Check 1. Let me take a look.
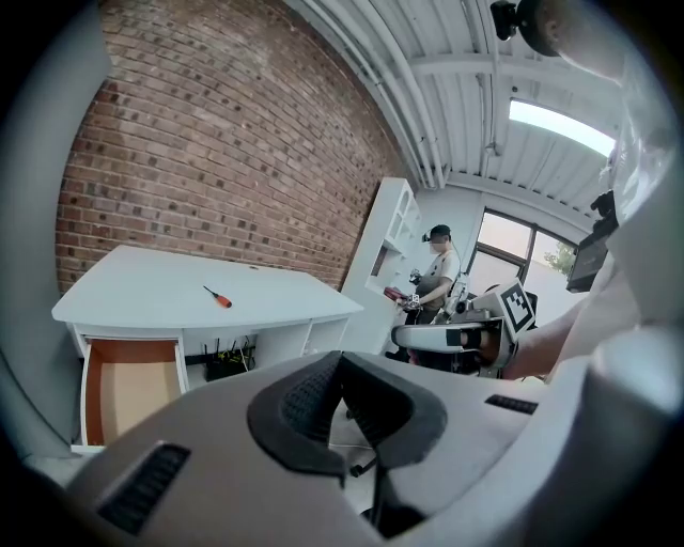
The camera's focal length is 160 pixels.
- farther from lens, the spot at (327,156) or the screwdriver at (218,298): The spot at (327,156).
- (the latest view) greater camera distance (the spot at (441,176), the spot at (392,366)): The spot at (441,176).
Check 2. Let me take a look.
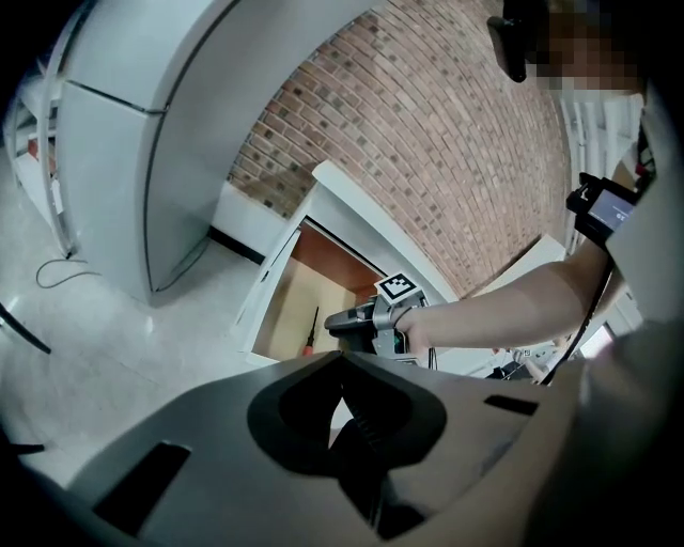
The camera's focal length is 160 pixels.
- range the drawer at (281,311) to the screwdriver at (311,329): 86 millimeters.
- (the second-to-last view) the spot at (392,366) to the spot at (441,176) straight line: 3001 millimeters.
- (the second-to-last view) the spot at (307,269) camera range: 1368 millimeters.
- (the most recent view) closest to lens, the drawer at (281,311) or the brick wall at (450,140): The drawer.
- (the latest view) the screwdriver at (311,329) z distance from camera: 375 millimeters.
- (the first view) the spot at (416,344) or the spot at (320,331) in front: The spot at (416,344).
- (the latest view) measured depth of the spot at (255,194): 744 millimeters.
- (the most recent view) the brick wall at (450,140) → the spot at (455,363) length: 1775 millimeters.
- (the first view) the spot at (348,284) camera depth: 1707 millimeters.
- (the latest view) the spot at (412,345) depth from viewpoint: 222 millimeters.
